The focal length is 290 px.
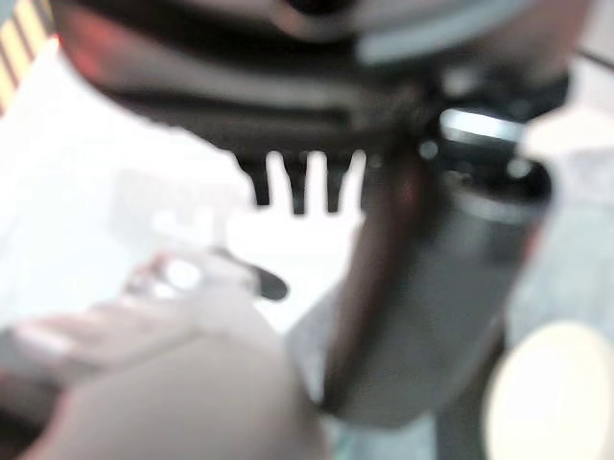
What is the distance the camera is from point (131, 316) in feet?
0.305

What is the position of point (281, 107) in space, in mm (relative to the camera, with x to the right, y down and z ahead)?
(-7, -23, 49)

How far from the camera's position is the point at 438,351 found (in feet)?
0.211

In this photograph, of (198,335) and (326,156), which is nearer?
(326,156)

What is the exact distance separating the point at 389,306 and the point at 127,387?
7.1 cm

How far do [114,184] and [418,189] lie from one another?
658 mm

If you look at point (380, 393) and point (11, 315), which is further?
point (11, 315)

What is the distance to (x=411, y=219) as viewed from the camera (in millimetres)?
52

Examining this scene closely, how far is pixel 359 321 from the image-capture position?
72 mm

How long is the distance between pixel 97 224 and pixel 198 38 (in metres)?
0.640

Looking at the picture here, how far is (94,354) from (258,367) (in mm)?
62

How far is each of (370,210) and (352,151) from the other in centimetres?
1.3

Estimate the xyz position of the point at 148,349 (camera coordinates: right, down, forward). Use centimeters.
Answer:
(-7.0, 4.4, 11.9)

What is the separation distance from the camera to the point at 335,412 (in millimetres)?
103

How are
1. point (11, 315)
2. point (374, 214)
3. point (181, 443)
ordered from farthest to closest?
point (11, 315) > point (181, 443) > point (374, 214)

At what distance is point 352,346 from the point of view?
78 millimetres

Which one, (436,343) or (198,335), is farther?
(198,335)

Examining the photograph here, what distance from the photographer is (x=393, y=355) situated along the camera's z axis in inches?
2.78

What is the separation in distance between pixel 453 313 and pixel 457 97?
0.039 m

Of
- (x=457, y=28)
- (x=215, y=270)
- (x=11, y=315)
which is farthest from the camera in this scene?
(x=11, y=315)

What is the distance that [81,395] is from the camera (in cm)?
7.0

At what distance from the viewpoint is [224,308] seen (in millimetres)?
129

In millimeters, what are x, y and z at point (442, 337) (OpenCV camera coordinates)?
(26, 21, 61)
